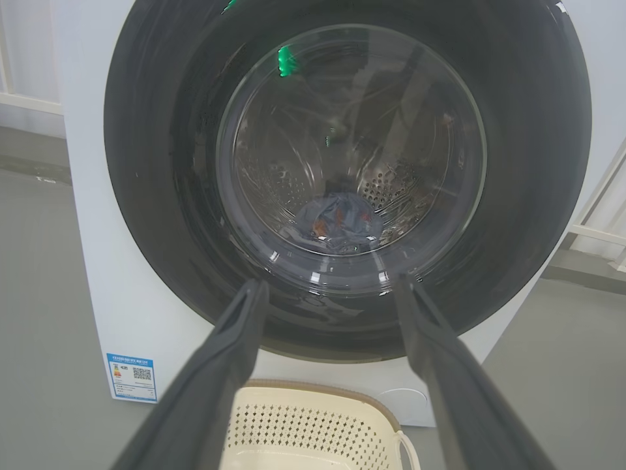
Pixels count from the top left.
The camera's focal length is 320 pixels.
| the surface at 594,437 to the surface at 594,140 straight line (cm) | 65 |
| sensor-to-surface at 603,97 distance (cm) | 28 |
| camera range to the surface at 594,437 (cm) | 58 |
| far object the surface at 313,452 vs the surface at 594,140 | surface at 313,452 |
| distance from camera to the surface at 480,250 (cm) | 34 |
| the surface at 75,148 distance from the surface at 480,250 (cm) | 43 |
